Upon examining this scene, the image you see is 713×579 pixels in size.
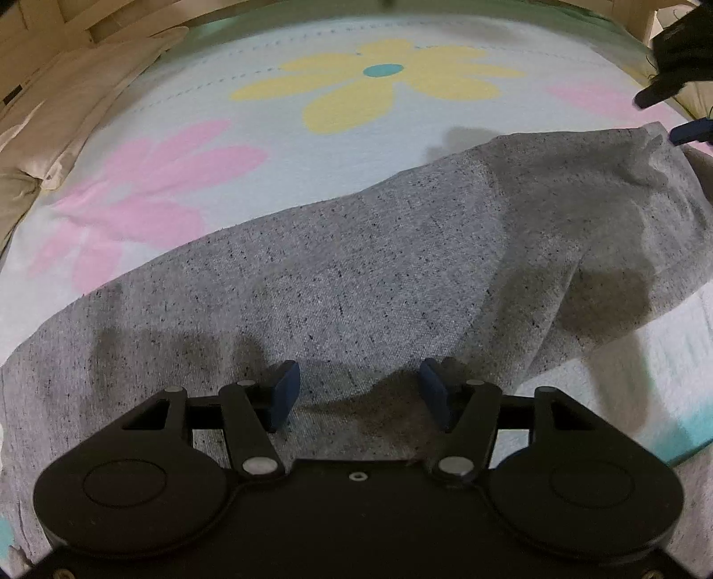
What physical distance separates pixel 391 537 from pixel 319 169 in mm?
214

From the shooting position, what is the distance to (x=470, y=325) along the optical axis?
0.142m

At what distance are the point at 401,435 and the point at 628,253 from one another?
0.567ft

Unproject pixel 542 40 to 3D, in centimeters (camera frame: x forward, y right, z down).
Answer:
(39.8, 33.2, -46.5)

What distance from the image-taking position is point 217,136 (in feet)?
0.842

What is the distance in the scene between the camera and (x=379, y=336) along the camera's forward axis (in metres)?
0.145

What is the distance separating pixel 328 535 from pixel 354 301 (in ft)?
0.386

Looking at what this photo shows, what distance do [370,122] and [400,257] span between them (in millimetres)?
144

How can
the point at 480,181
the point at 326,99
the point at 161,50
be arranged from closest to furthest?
1. the point at 480,181
2. the point at 326,99
3. the point at 161,50

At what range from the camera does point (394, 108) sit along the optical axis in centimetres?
25.1

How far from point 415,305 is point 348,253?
44 millimetres

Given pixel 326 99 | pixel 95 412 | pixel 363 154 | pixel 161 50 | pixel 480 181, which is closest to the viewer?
pixel 95 412

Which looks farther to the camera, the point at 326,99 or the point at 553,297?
the point at 326,99

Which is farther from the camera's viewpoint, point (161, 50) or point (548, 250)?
point (161, 50)

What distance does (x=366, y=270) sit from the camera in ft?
0.530

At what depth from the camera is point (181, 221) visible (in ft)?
0.659

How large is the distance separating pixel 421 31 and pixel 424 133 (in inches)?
13.23

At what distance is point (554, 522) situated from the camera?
0.127 ft

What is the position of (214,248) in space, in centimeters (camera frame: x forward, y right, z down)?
(18.0, -8.7, -2.7)

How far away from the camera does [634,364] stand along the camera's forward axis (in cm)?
13.0

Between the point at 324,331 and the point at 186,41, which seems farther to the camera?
the point at 186,41

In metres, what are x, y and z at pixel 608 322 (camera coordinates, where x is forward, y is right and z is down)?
(0.139, 0.132, 0.015)

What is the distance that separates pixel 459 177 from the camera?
185 millimetres
